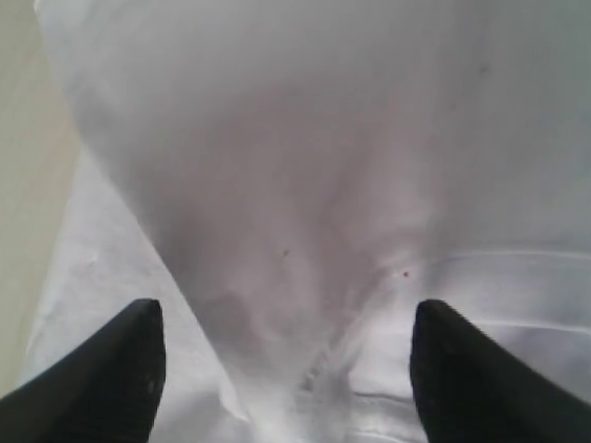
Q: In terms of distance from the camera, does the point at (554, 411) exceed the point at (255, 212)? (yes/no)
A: No.
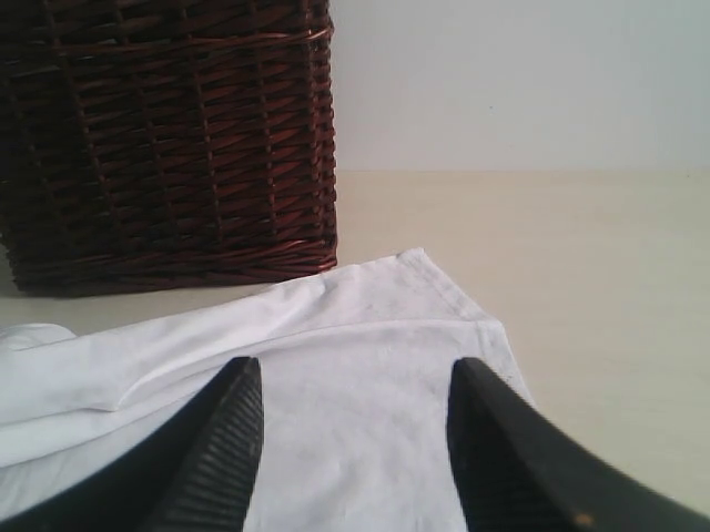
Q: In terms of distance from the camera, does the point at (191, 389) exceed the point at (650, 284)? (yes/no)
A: No.
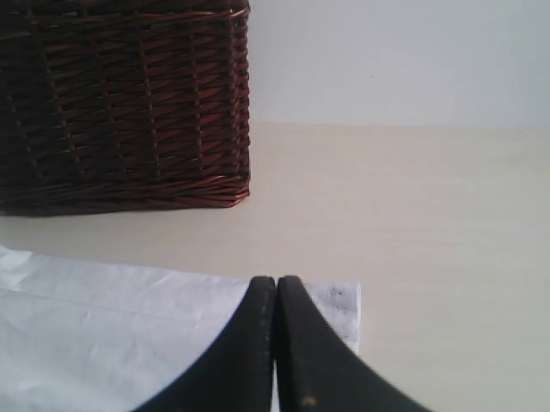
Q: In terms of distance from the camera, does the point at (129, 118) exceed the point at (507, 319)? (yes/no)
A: Yes.
